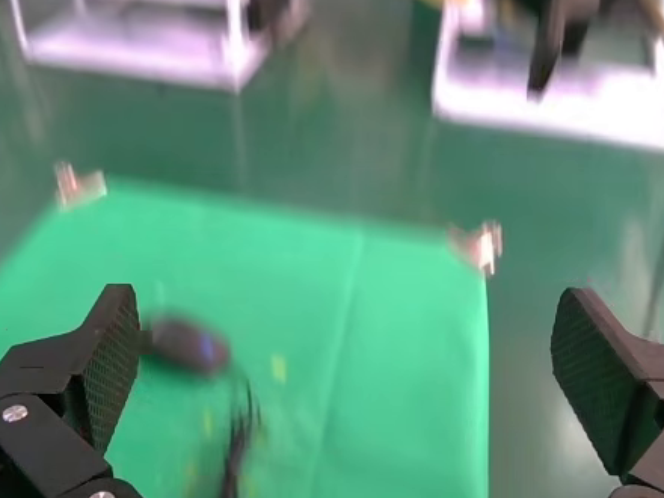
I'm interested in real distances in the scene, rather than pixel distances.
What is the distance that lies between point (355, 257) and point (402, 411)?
21.2 centimetres

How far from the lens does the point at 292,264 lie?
2.467 ft

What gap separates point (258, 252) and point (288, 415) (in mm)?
223

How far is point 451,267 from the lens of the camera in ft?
2.505

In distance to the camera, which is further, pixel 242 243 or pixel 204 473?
pixel 242 243

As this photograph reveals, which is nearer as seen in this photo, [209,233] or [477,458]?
[477,458]

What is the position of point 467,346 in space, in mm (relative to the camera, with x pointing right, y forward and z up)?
(138, 679, -101)

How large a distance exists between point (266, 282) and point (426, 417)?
23.1 cm

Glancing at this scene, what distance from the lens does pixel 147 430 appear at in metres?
0.582

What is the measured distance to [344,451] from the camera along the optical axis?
0.581 m

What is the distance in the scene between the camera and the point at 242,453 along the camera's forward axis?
0.572 meters

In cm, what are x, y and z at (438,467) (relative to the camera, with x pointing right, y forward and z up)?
(9.3, 57.7, -19.2)

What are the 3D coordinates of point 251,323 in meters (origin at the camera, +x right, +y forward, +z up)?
(-0.085, 0.682, -0.078)

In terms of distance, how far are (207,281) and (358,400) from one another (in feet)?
0.725

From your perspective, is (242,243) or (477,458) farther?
(242,243)

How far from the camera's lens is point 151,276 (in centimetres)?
72.4

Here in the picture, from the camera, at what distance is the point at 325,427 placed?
59.7cm

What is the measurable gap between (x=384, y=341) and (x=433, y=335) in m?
0.054

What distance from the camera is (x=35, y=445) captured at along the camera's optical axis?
0.312 feet

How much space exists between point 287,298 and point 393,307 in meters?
0.115

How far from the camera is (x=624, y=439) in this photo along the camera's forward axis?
0.126m
